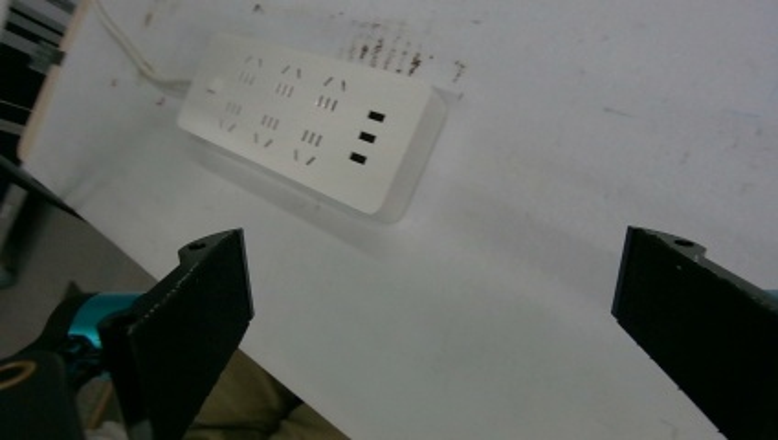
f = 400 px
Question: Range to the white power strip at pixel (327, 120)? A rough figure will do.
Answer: 10 in.

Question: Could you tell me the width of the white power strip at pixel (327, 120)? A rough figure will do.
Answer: 3 in.

